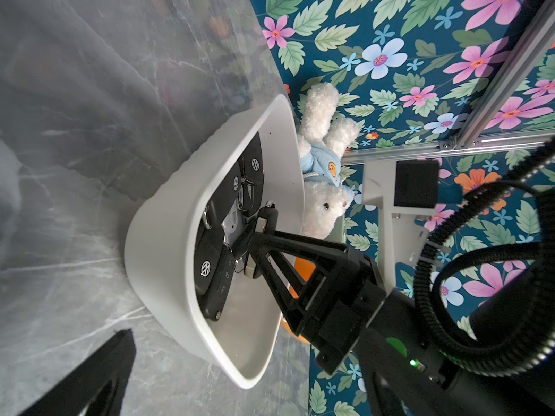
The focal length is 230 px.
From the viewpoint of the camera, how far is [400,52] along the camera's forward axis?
468 millimetres

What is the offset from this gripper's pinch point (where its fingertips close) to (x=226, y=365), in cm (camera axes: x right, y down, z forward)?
(-1.9, 3.7, 4.0)

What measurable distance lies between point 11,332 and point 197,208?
0.312 ft

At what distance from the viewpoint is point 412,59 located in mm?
484

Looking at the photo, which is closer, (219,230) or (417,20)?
(219,230)

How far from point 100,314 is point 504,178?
24.2 centimetres

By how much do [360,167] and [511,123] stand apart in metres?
0.354

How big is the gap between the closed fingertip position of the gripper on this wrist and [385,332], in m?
0.097

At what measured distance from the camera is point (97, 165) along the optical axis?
0.410 ft

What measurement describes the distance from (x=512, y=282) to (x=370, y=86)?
502 millimetres

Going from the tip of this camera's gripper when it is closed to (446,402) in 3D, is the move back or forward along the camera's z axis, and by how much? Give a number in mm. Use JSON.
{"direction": "back", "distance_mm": 29}

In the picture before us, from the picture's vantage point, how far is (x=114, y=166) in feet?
0.443

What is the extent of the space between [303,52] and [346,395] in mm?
818

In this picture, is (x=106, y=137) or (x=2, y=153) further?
(x=106, y=137)

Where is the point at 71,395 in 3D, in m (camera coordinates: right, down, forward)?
(-0.057, 0.048, 0.057)

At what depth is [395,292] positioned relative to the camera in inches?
6.36

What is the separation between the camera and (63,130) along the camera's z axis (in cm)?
10.9

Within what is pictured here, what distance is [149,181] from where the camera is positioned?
16.1 centimetres

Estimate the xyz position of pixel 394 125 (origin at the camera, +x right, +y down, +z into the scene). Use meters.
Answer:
(0.319, -0.213, 0.687)

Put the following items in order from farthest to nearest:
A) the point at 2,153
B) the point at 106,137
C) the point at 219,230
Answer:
the point at 219,230
the point at 106,137
the point at 2,153

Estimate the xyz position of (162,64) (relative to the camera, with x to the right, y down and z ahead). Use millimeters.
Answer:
(-91, -106, 173)

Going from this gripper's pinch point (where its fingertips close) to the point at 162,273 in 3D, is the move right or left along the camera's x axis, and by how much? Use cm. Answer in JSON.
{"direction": "left", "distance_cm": 5.0}

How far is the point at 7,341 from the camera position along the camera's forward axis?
0.087m

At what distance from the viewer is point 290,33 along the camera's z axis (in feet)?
1.373

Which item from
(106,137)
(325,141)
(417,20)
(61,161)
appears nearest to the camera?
(61,161)

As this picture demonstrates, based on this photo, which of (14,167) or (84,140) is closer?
(14,167)

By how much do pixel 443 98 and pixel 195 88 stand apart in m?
0.603
